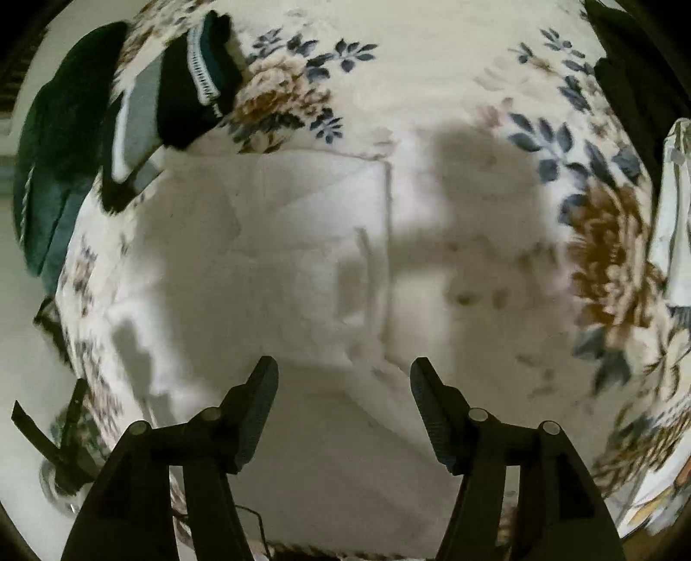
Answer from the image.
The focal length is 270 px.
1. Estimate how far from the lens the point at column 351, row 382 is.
~190mm
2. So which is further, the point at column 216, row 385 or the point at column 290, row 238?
the point at column 216, row 385
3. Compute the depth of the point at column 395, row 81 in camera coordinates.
~155mm
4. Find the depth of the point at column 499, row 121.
~163mm
